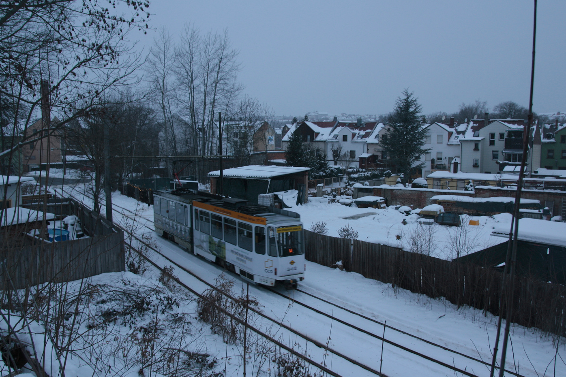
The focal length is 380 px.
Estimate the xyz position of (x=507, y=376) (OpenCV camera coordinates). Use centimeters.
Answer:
(490, 411, 802)

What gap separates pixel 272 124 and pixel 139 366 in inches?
2013

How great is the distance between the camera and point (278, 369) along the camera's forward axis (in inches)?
296

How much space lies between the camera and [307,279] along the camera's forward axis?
48.2 ft

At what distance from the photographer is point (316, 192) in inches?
1395

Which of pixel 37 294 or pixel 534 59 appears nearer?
pixel 534 59

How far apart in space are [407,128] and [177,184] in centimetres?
2606

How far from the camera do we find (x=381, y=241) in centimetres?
1860

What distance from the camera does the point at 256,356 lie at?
8.44 meters

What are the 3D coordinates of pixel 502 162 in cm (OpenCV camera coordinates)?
(2876, -340, 4873)

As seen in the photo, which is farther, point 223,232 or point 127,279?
point 223,232

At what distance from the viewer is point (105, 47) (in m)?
7.57

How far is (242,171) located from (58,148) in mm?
29429

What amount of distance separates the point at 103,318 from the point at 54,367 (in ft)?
16.5

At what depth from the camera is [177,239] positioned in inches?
764

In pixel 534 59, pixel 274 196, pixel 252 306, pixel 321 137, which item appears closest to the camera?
pixel 534 59

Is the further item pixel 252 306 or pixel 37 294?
pixel 252 306

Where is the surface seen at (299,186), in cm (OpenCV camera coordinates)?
(142, -20, 3251)

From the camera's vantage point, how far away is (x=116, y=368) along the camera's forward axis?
657cm

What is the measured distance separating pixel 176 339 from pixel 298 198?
2406cm

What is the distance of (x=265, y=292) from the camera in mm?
13390

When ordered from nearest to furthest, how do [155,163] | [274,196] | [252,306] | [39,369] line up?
[39,369]
[252,306]
[274,196]
[155,163]

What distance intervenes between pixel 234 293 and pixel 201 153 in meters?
35.0
